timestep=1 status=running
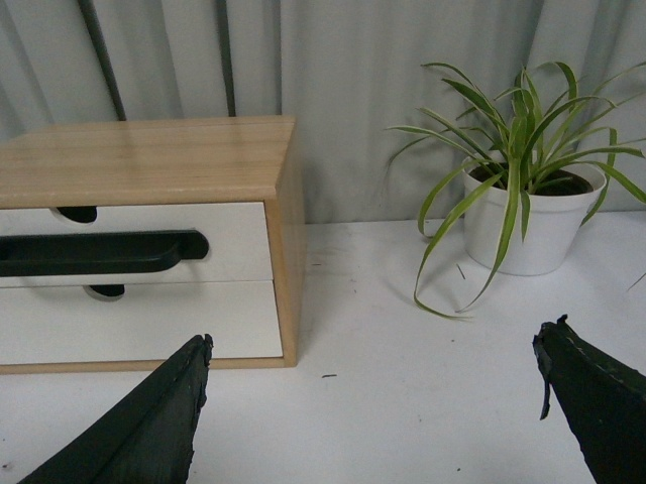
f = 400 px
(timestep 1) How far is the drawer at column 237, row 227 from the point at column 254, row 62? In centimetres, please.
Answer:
approx 32.4 centimetres
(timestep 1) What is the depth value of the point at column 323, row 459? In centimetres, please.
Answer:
It's about 34.9 centimetres away.
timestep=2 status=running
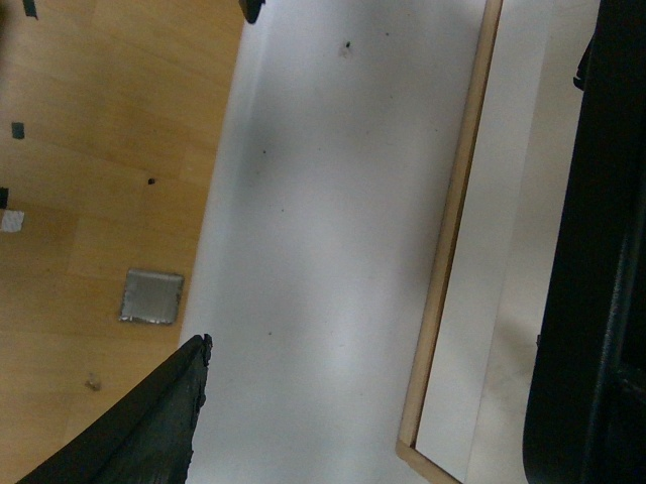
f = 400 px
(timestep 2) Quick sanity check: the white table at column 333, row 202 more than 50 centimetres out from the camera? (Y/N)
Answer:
N.
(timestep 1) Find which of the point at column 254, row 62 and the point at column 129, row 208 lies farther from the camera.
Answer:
My answer is the point at column 254, row 62.
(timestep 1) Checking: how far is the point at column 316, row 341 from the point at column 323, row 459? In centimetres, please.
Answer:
I'd say 14.4 centimetres.
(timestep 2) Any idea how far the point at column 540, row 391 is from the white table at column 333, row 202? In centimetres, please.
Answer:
Around 16.7 centimetres.
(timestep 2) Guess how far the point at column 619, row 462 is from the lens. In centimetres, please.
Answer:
It's 7.7 centimetres away.
